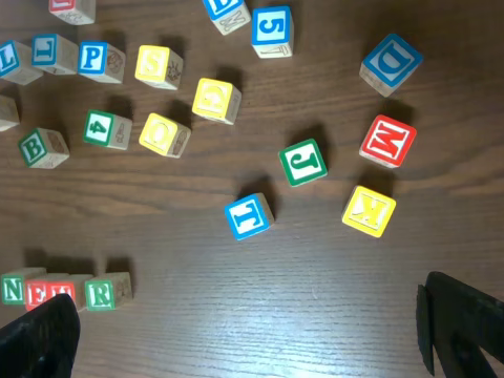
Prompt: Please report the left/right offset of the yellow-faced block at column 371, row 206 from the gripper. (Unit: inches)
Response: right 3.8 in

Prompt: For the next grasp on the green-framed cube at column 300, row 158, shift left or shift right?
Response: right

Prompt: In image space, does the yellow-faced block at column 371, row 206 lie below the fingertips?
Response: no

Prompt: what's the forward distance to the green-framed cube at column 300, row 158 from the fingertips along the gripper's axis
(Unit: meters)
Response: 0.178 m

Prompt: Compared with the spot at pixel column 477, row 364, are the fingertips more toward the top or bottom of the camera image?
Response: top

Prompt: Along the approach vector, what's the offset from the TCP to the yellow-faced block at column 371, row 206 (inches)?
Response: 5.9 in

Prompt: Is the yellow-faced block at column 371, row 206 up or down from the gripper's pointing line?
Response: down

